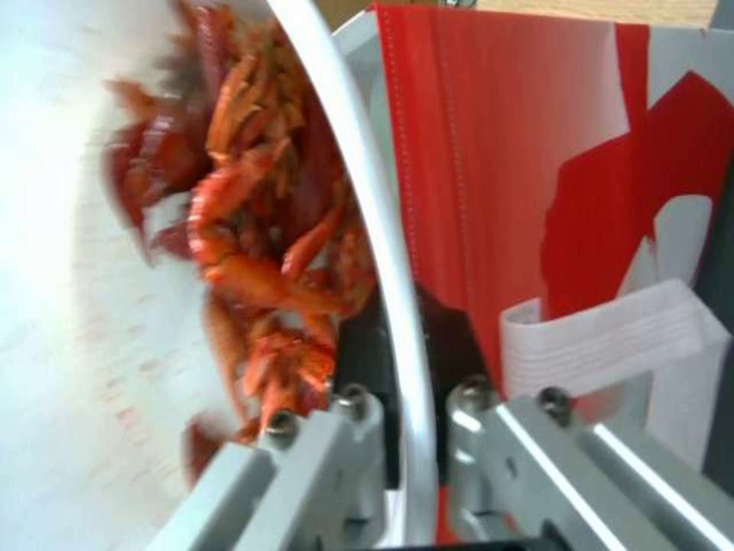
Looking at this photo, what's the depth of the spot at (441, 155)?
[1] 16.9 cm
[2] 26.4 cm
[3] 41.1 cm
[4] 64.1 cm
1

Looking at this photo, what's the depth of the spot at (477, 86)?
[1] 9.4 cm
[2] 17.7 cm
2

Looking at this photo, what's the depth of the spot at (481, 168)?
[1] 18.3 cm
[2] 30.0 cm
1

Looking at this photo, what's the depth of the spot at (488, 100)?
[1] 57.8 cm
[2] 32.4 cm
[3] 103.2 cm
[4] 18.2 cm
4

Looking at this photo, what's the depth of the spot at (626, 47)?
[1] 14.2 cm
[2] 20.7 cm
2

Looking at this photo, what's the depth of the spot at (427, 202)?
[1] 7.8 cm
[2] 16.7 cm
2

